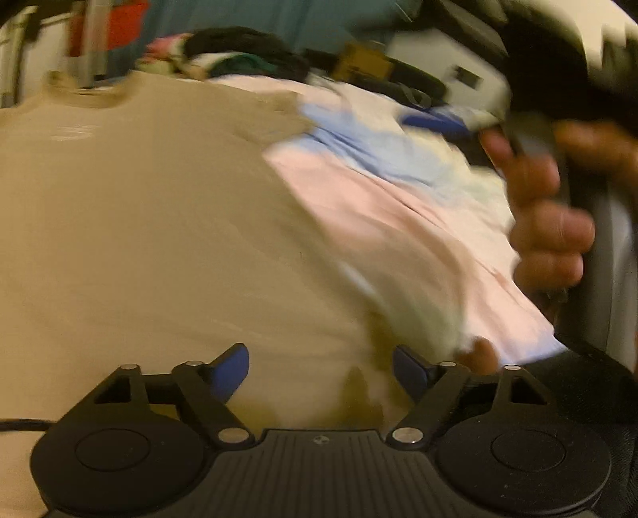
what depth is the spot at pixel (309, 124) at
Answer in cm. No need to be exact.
41
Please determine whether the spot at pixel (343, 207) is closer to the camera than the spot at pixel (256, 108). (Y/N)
Y.
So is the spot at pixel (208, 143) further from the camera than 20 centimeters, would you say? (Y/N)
Y.
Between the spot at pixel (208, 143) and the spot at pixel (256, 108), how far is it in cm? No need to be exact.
15
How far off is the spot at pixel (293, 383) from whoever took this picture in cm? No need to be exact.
15
